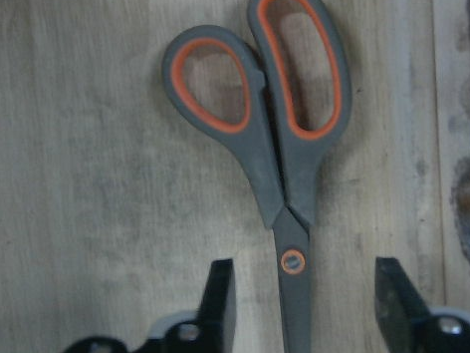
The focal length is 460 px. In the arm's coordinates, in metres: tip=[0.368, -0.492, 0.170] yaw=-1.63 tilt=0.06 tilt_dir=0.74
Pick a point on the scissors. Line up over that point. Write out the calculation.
Scissors: at (280, 167)
Where the gripper would land: (301, 237)
Offset right in the image ≈ -0.009 m
Offset up in the image ≈ 0.033 m
Image right, in the arm's axes = (cos(yaw), sin(yaw)) = (cos(-1.63), sin(-1.63)) = (-0.059, -0.998)
Image up, in the arm's axes = (-sin(yaw), cos(yaw)) = (0.998, -0.059)
Move = offset right × image right + offset up × image up = -0.009 × (-0.059, -0.998) + 0.033 × (0.998, -0.059) = (0.033, 0.007) m
Target = tip + move = (0.368, -0.492) + (0.033, 0.007) = (0.401, -0.485) m
Distance to move = √(0.033² + 0.007²) = 0.034 m
Lined up to begin with (within 0.02 m)? 0.034 ≥ 0.02, so no
